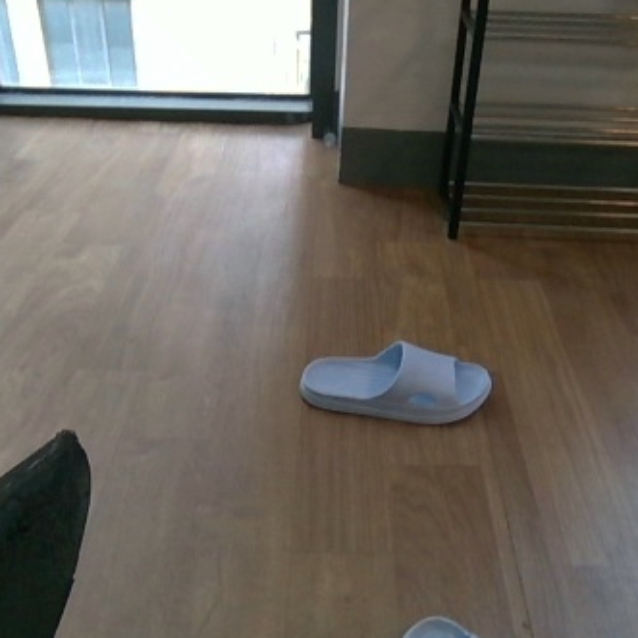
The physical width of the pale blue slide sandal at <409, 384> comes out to 9.2 cm.
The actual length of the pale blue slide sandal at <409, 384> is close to 21.2 cm.
